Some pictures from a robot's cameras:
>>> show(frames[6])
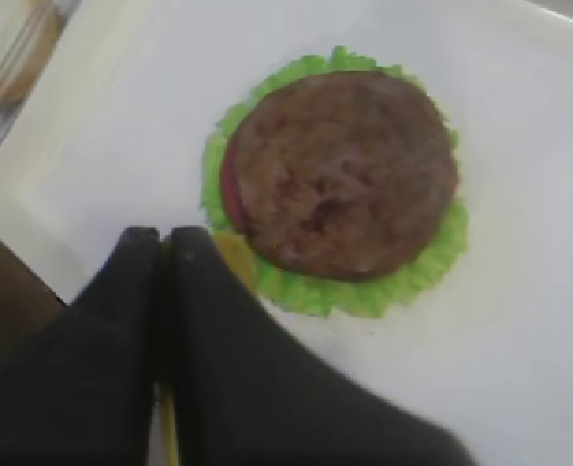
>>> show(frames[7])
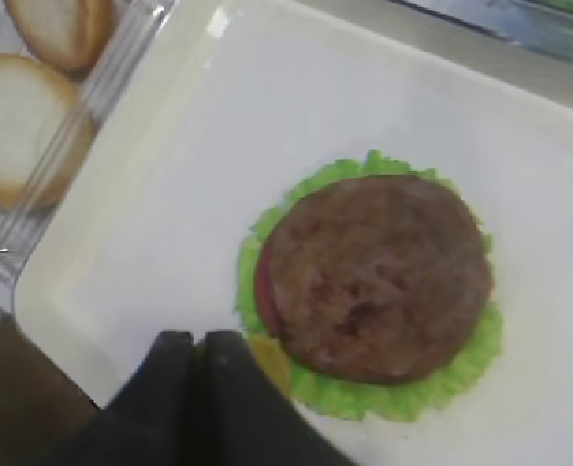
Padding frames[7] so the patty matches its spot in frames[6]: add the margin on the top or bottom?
bottom
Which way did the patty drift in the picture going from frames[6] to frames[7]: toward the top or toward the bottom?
toward the bottom
